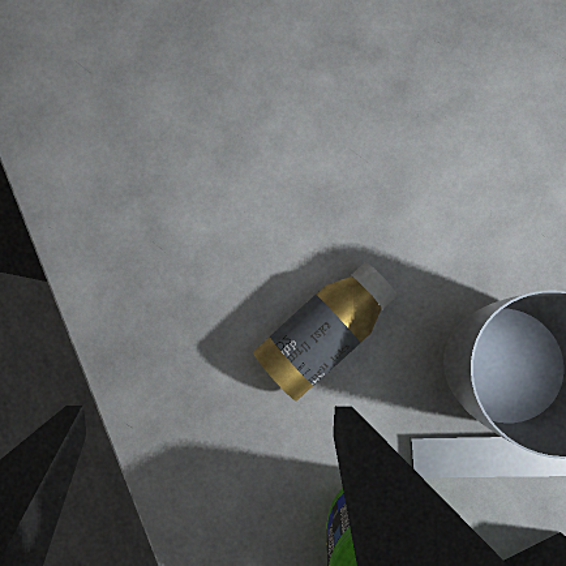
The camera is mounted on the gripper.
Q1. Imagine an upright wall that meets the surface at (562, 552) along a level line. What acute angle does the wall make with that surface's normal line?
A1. 90 deg

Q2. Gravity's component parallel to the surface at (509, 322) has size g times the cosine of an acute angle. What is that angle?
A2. 90 deg

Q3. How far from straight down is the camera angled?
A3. 6 deg

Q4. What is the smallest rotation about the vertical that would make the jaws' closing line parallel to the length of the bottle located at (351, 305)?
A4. 42 deg

